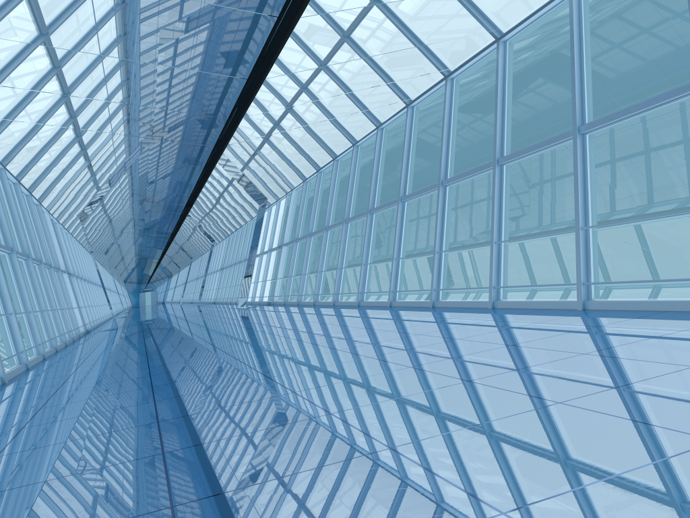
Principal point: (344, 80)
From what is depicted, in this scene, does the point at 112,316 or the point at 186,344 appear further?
the point at 112,316

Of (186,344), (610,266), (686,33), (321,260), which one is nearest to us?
(186,344)

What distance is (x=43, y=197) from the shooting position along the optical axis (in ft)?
60.1

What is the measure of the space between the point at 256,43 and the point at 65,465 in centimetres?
453

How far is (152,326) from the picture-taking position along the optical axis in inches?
737

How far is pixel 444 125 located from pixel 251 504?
9.88 m

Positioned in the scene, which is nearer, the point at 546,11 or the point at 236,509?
the point at 236,509

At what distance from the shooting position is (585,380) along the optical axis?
11.5ft

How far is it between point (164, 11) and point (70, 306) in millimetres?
16665

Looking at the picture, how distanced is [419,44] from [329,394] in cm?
582

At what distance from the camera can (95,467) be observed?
10.4 feet

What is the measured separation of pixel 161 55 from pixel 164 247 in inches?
1129

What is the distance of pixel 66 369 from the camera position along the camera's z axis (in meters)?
8.86

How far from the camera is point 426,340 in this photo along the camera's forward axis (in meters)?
6.21

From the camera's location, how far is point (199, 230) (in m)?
28.9

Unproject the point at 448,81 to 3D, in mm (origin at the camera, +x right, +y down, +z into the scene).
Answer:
(2228, 19, 12292)

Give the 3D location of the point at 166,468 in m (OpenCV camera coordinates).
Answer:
(-0.92, 2.00, 2.95)

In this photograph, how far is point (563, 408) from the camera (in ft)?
9.81

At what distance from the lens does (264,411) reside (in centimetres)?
393

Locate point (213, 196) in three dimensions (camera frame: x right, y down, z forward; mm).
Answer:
(-4232, 3709, 18328)

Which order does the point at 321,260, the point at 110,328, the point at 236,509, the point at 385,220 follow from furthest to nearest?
the point at 385,220, the point at 110,328, the point at 321,260, the point at 236,509

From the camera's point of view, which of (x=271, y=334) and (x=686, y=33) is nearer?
(x=271, y=334)

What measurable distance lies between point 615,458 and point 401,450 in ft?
3.13
